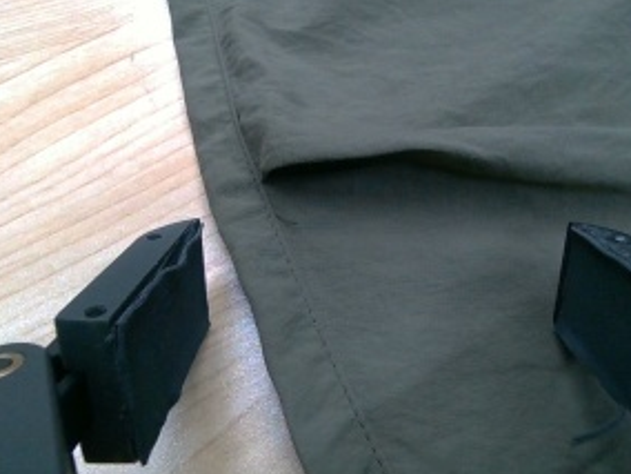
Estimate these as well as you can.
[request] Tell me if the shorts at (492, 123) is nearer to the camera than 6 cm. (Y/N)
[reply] N.
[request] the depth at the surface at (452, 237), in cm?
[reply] 10.1
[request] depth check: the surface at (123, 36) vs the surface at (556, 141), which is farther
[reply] surface at (123, 36)
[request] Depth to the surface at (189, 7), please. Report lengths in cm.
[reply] 15.3
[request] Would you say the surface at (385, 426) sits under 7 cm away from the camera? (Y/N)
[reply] N.
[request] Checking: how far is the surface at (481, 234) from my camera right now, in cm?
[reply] 10.1
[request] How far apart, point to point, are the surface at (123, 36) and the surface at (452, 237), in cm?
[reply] 11.8
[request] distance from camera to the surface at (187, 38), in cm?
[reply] 14.6
